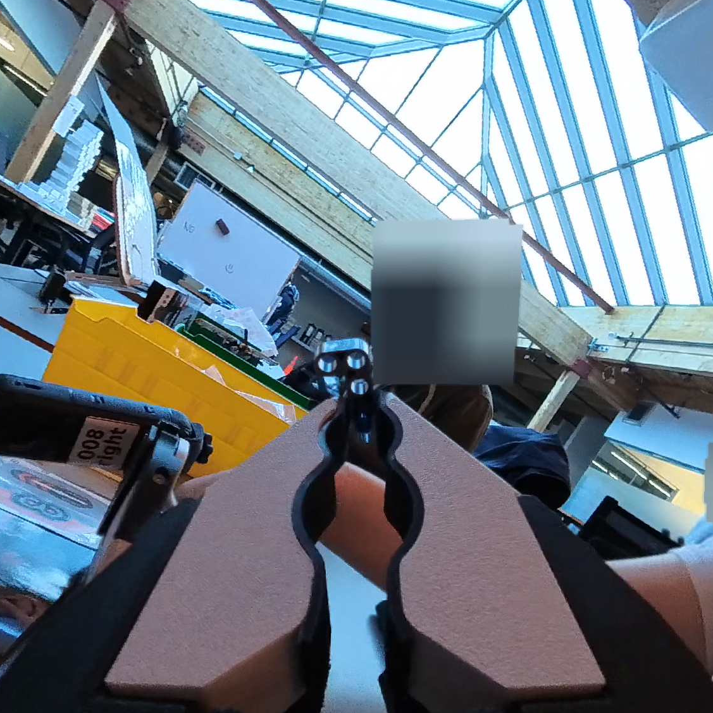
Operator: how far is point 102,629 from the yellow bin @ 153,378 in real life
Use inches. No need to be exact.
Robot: 18
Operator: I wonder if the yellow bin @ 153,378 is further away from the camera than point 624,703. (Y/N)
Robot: Y.
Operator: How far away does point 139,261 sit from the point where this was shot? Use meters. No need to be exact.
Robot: 1.32
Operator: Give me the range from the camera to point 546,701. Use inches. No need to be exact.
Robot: 2
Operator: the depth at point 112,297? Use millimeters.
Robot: 1570
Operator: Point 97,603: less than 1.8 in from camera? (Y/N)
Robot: N.
